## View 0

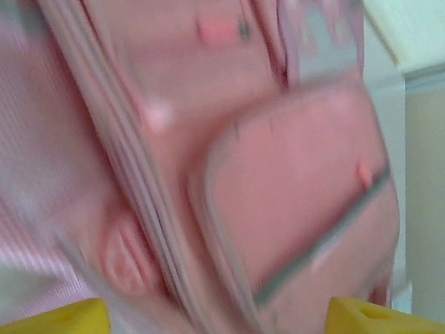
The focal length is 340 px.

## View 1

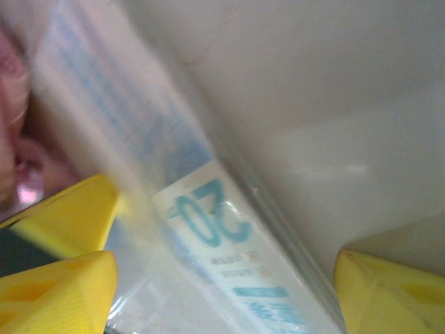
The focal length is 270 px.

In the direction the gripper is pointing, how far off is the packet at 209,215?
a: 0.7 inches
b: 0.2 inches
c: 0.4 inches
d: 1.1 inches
d: 1.1 inches
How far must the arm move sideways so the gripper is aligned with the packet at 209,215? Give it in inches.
Left: 0.3 inches
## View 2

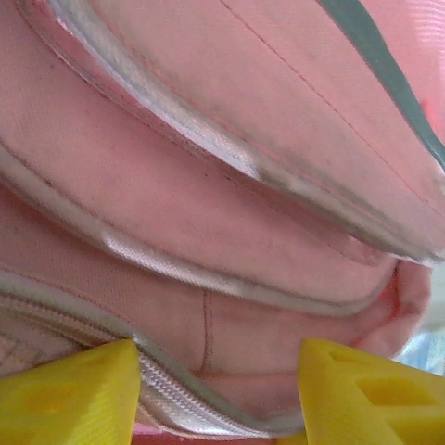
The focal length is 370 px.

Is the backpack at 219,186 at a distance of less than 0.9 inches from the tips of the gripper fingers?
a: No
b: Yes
a: No
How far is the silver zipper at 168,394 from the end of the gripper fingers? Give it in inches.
0.6 inches
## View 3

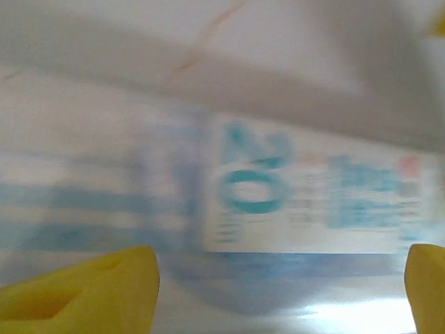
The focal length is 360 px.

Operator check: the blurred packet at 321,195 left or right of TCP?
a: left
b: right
b: right
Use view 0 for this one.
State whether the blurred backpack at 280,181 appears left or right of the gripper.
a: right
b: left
a: right
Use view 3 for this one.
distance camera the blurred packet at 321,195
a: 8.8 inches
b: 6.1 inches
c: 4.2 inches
b: 6.1 inches
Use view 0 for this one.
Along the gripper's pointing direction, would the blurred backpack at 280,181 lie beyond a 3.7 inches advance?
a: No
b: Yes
b: Yes
